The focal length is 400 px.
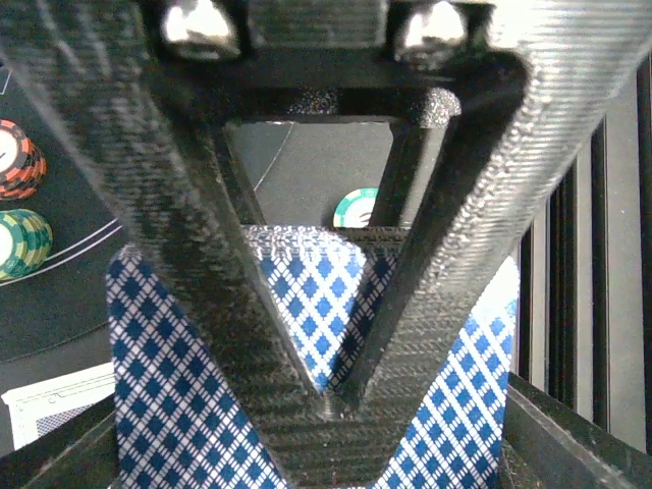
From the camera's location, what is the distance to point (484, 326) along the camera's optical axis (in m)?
0.063

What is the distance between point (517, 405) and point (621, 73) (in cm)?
6.0

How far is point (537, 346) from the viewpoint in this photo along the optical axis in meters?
0.234

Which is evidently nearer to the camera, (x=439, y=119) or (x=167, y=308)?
(x=167, y=308)

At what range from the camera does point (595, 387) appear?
8.95 inches

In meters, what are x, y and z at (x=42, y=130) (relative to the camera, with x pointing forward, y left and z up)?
(0.251, 0.181, 0.074)

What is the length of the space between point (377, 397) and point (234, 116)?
0.061m

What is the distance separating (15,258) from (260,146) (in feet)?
0.498

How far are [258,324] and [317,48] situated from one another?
0.103ft

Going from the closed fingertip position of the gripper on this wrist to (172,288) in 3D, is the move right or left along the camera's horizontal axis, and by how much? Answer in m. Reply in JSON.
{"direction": "left", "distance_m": 0.019}

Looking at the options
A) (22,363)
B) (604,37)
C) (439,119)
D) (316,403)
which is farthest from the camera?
(22,363)

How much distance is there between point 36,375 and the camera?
23.1 centimetres

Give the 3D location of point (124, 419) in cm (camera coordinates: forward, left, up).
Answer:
(6.6, 3.3, -2.8)

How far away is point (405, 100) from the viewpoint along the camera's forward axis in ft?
0.272

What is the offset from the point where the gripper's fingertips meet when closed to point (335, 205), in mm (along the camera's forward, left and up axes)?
(148, -5, 59)

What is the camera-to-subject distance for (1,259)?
22.1cm

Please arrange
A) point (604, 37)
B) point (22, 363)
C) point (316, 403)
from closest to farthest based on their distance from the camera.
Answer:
point (604, 37)
point (316, 403)
point (22, 363)

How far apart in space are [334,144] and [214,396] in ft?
0.682

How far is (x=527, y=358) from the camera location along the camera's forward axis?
0.234m

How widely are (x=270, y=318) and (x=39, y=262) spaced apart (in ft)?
0.802

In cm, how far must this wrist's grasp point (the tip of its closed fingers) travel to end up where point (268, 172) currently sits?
17.5

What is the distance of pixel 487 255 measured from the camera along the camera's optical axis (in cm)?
4.6

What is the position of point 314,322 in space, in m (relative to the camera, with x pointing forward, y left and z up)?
(0.062, 0.002, -0.012)

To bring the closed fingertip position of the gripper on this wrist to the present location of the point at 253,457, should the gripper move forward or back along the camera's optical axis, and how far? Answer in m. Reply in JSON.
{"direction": "back", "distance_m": 0.031}

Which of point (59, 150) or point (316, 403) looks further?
point (59, 150)

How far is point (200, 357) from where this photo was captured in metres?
0.062
